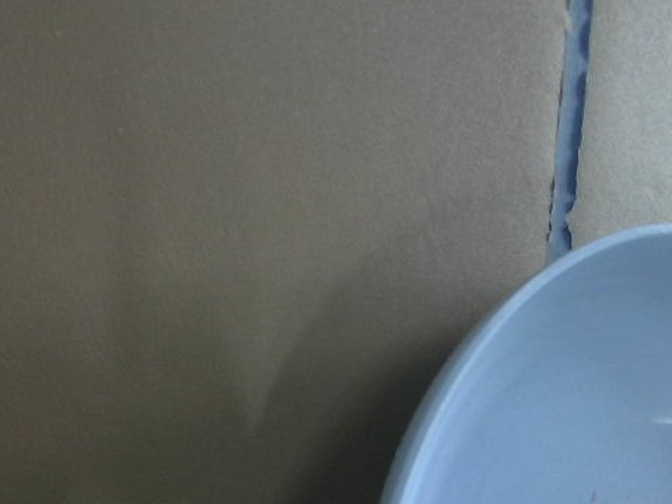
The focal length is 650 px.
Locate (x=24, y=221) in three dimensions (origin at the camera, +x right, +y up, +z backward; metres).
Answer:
(-0.066, 0.006, -0.137)

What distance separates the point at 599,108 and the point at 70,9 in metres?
0.15

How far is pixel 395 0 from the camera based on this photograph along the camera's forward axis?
177 mm

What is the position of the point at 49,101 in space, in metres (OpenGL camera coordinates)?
(-0.061, 0.032, -0.140)

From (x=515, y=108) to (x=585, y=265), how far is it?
0.05m

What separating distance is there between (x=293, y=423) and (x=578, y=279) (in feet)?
0.29

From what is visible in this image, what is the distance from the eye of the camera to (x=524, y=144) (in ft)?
0.64

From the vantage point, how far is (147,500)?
0.475ft

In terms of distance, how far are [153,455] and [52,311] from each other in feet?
0.13

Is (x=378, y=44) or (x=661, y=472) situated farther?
(x=661, y=472)

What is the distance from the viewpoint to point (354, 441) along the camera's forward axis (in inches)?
6.59

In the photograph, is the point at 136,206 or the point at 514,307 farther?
the point at 514,307

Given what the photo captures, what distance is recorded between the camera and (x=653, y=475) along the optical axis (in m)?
0.20

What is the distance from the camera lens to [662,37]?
0.722 ft

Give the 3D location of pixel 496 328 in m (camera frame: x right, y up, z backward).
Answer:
(0.043, -0.020, -0.174)

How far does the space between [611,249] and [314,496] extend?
0.10 metres

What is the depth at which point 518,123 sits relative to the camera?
0.635 feet

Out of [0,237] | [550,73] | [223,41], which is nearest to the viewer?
[0,237]

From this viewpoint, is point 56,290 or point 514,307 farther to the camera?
point 514,307

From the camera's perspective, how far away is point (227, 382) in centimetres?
15.4

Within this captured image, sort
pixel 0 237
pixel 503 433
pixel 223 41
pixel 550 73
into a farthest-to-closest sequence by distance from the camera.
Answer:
pixel 550 73 > pixel 503 433 > pixel 223 41 > pixel 0 237

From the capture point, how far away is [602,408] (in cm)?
19.4
